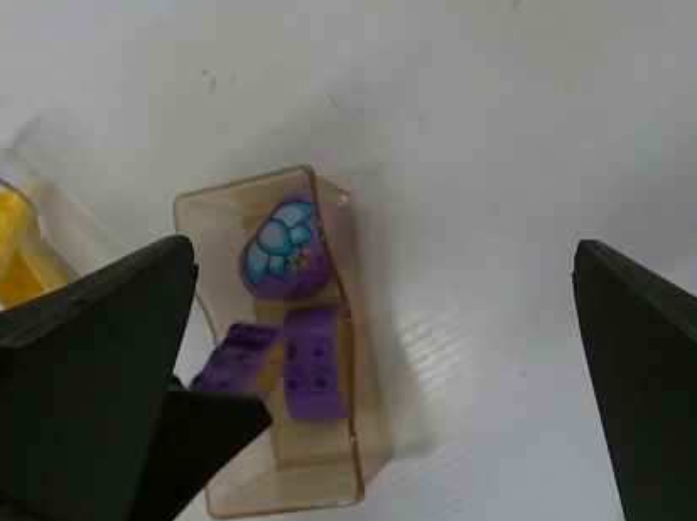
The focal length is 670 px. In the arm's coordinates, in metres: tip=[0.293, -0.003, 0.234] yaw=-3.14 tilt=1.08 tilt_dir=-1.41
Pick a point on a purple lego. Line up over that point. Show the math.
Purple lego: at (311, 327)
Going straight down, the gripper lands at: (515, 278)
Gap right in the image ≈ -0.106 m
Gap up in the image ≈ -0.027 m
Image right, in the arm's axes = (cos(yaw), sin(yaw)) = (cos(-3.14), sin(-3.14)) = (-1.000, -0.002)
Image up, in the arm's axes = (-sin(yaw), cos(yaw)) = (0.002, -1.000)
Move = gap right · image right + gap up · image up = -0.106 · (-1.000, -0.002) + (-0.027) · (0.002, -1.000) = (0.106, 0.027) m
Target = tip + move = (0.293, -0.003) + (0.106, 0.027) = (0.399, 0.024) m
Distance to move = √(0.106² + 0.027²) = 0.109 m
Already lined up (within 0.02 m)? 0.109 ≥ 0.02, so no
